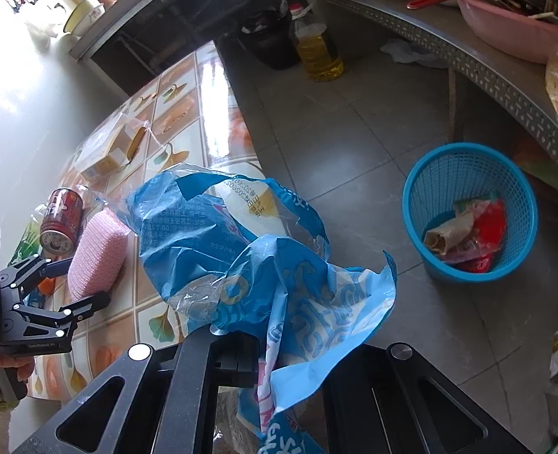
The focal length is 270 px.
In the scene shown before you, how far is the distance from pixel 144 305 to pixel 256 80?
126.6cm

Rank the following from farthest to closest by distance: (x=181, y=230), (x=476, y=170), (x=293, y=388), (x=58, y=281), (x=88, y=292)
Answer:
(x=476, y=170)
(x=58, y=281)
(x=88, y=292)
(x=181, y=230)
(x=293, y=388)

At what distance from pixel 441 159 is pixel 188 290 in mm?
473

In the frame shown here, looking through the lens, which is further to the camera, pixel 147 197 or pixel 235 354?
pixel 147 197

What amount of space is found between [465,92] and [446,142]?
0.728 feet

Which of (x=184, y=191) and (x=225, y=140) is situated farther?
(x=225, y=140)

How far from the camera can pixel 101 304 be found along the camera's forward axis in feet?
0.661

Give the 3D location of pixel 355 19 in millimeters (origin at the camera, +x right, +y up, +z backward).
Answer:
(298, 782, -748)

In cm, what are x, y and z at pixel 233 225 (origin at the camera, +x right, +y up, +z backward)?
(-1.7, 0.1, -9.9)

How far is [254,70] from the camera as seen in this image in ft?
4.035

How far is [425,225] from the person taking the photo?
0.522 metres

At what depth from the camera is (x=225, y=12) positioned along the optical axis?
1018 mm

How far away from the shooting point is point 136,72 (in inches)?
45.72

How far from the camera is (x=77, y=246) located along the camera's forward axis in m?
0.306

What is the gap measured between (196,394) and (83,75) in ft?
4.393

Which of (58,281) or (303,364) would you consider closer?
(303,364)

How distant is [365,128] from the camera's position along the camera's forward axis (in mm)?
754

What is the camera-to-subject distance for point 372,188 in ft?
2.177

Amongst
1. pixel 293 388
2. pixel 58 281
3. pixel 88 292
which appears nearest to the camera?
pixel 293 388

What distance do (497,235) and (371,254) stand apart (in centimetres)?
29.8

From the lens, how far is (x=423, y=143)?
642mm

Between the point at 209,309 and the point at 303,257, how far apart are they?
0.036 metres

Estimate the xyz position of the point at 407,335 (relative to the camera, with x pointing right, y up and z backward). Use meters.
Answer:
(0.271, -0.232, -0.478)
